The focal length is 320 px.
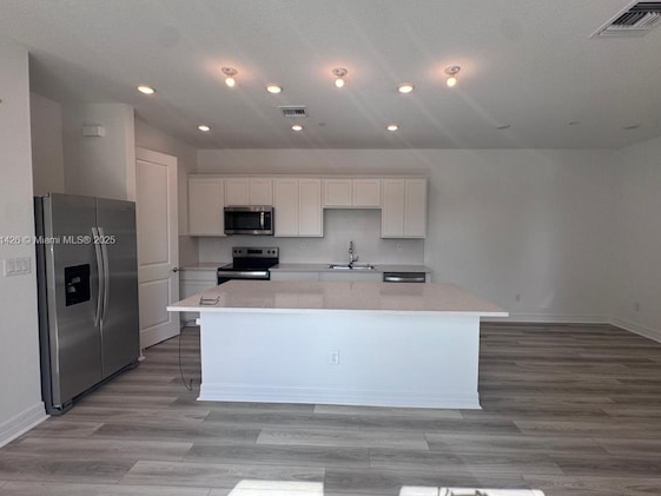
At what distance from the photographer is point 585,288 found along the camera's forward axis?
4.98 metres

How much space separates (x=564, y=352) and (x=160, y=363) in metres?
4.66

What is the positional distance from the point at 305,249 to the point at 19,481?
12.7 feet

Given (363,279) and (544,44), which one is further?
(363,279)

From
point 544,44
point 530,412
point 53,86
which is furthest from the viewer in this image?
point 53,86

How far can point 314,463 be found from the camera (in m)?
2.09

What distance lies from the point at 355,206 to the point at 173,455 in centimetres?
369

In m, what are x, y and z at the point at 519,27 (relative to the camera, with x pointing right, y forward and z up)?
(1.16, 1.92, 1.36)

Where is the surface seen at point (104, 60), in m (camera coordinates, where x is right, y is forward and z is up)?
(-1.73, 2.56, 1.44)

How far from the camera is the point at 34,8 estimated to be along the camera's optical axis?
1.97 m

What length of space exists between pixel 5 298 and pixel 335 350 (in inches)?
93.8

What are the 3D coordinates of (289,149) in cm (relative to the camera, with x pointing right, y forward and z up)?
(-66, 528, 161)

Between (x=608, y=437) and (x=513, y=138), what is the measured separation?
362cm

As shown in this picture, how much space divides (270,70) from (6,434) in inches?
126

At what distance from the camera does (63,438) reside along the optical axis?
2.39 meters

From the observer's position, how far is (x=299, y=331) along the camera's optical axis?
2811mm

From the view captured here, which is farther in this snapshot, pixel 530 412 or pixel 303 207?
pixel 303 207

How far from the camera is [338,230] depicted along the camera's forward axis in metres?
5.31

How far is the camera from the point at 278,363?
2836 mm

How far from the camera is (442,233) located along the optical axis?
5171 millimetres

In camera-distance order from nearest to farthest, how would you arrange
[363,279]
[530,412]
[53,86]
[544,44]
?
[544,44] < [530,412] < [53,86] < [363,279]

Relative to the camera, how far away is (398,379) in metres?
2.75

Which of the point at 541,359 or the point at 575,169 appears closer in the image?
the point at 541,359
